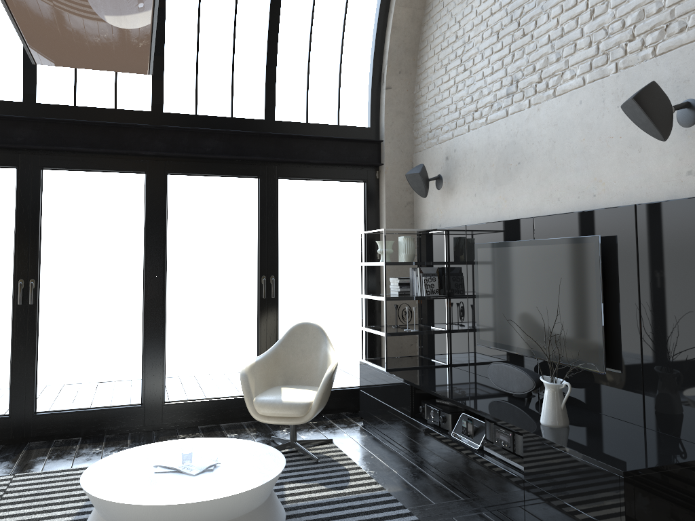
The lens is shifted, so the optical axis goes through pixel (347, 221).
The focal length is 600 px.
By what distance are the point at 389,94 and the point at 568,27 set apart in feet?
7.56

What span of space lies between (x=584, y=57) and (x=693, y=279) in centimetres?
157

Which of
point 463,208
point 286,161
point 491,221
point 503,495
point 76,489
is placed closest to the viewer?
point 503,495

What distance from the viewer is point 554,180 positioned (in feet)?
13.0

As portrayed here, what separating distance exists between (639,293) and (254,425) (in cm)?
348

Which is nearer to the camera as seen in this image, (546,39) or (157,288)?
(546,39)

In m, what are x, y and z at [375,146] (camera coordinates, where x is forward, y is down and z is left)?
(5.99, -0.75, -0.28)

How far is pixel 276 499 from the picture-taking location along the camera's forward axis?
3.36m

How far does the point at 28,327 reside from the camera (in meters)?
4.89

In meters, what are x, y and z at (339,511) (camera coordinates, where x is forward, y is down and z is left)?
(3.42, 1.65, 0.05)

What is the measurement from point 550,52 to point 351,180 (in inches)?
95.1

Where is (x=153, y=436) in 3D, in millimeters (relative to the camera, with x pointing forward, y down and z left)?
(5067, 1815, 1635)

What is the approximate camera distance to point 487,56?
4.77m

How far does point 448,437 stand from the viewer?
386 cm

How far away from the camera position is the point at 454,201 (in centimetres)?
522

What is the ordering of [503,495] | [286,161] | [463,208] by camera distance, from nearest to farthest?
[503,495] → [463,208] → [286,161]

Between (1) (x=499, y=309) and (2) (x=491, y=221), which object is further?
(2) (x=491, y=221)

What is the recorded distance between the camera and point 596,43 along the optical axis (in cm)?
363

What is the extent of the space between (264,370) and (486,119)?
2.66 metres

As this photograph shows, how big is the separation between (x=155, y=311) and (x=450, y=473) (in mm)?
2841

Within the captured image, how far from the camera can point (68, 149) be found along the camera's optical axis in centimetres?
503

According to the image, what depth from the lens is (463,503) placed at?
3533 mm

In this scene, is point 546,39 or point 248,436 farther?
point 248,436
